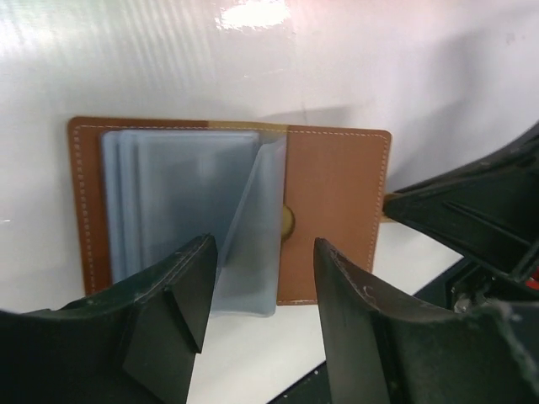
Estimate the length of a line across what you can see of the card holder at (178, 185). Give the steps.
Physical size: about 7.7 cm
Edges: (108, 220), (280, 223)
Apparent size = sqrt((280 - 108)^2 + (223 - 220)^2) = 172 px
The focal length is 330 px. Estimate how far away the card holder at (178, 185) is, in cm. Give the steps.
Distance = focal length * physical size / apparent size = 330 * 7.7 / 172 = 14.8 cm
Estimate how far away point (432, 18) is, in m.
0.224
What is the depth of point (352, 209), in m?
0.184
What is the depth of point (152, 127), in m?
0.144
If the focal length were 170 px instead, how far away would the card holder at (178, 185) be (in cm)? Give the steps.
Distance = focal length * physical size / apparent size = 170 * 7.7 / 172 = 7.6 cm
